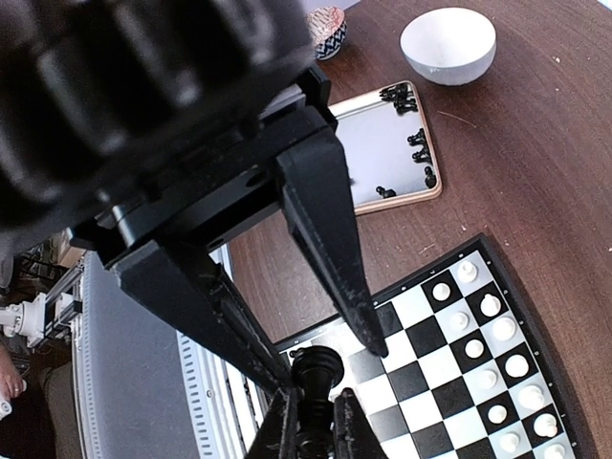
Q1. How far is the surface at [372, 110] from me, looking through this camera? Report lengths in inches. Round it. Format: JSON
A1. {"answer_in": 16}

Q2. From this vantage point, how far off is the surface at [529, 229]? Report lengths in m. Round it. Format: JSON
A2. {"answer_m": 0.27}

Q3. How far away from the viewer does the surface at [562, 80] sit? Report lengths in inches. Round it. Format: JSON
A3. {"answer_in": 11}

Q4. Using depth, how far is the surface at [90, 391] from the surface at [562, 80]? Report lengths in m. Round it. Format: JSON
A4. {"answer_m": 0.98}

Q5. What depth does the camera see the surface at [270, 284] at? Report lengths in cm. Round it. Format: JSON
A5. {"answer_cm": 40}

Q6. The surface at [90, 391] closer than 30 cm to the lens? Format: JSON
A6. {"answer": false}

